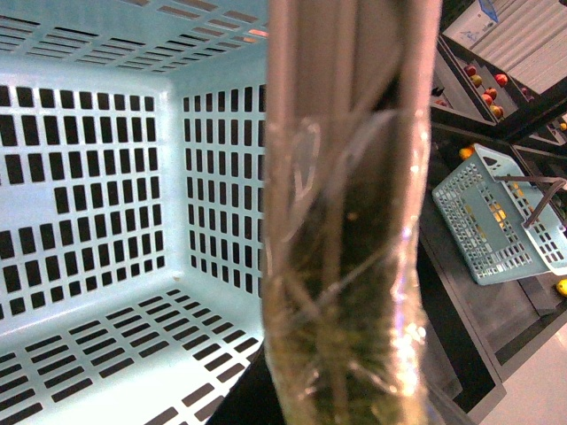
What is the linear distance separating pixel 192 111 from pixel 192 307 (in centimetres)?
17.3

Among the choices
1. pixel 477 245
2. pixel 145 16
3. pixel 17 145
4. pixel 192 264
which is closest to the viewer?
pixel 145 16

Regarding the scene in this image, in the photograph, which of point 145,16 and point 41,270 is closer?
point 145,16

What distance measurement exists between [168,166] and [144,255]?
8.6cm

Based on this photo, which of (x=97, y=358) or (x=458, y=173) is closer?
(x=97, y=358)

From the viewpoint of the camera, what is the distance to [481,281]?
1009 millimetres

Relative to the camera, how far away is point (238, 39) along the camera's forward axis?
22.3 cm

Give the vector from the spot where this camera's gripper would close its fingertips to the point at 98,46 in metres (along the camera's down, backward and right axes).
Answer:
(-0.124, -0.115, -0.124)

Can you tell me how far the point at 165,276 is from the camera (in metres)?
0.345

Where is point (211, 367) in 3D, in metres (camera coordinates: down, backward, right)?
(0.108, -0.252, -0.051)

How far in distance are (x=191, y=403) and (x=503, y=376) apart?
2.472ft

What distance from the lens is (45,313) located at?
27.7cm

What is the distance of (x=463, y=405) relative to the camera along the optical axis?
2.204 feet

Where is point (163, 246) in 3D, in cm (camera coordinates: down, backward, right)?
(2.8, -34.0, -11.5)

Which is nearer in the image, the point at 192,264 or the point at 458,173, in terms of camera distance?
the point at 192,264

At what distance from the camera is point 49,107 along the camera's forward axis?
0.825ft

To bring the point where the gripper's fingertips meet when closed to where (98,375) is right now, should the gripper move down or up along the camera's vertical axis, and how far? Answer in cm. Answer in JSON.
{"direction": "down", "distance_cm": 8.9}

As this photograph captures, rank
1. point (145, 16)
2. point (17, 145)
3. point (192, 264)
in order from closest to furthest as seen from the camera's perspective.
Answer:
point (145, 16), point (17, 145), point (192, 264)

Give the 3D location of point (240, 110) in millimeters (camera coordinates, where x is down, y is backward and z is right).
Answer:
(-84, -275, -33)

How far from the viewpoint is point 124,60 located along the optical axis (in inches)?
9.93

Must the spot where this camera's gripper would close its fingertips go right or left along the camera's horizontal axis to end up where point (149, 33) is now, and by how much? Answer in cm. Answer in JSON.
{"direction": "left", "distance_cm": 8.7}

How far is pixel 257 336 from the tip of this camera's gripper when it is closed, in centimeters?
19.9

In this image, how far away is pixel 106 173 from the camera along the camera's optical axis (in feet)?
0.950

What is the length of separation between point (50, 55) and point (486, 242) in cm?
107.4

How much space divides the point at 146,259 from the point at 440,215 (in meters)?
1.002

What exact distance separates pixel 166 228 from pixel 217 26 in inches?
7.81

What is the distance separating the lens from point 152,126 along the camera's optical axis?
31.0 centimetres
